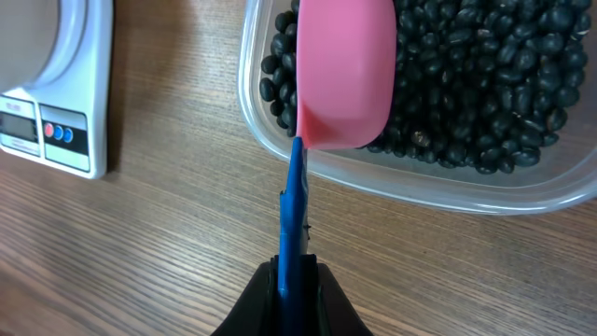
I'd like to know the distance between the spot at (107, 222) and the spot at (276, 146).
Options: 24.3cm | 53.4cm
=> 24.3cm
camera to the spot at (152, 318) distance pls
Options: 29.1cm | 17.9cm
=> 29.1cm
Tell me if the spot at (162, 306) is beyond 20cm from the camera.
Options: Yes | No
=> Yes
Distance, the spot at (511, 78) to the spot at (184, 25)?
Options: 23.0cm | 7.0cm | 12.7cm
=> 23.0cm
